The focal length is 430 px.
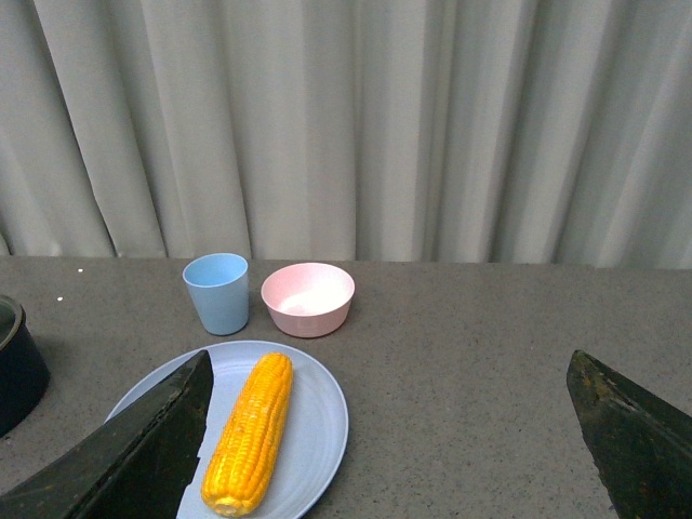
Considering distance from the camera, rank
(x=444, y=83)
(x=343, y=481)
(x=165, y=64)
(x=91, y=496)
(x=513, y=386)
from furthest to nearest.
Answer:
1. (x=444, y=83)
2. (x=165, y=64)
3. (x=513, y=386)
4. (x=343, y=481)
5. (x=91, y=496)

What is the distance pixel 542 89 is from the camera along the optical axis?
59.4cm

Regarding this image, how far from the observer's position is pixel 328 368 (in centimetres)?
49.3

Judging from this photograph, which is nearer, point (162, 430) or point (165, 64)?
point (162, 430)

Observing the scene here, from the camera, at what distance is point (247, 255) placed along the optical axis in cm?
71.7

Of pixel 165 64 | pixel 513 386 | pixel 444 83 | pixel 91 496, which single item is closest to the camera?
pixel 91 496

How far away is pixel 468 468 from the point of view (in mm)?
381

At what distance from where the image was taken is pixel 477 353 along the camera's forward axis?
0.510 metres

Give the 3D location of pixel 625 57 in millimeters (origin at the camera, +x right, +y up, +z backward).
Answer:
(372, 276, -568)

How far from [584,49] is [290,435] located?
0.580m

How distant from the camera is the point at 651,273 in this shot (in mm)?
664

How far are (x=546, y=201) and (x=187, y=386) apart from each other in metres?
0.671

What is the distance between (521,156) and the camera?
64.7cm

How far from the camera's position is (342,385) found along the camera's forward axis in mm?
469

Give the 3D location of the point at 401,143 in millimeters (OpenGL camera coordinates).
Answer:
(79, 174, -615)

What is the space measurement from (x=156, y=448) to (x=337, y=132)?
57.8 centimetres

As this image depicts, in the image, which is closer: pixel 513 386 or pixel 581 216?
pixel 513 386

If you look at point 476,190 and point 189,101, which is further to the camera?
point 476,190

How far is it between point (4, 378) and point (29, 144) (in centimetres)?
36.8

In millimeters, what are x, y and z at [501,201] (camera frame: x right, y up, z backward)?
(248, 101, -689)

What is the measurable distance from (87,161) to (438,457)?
59.9cm

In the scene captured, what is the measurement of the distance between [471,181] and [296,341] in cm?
35.4

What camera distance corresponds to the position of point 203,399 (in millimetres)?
93
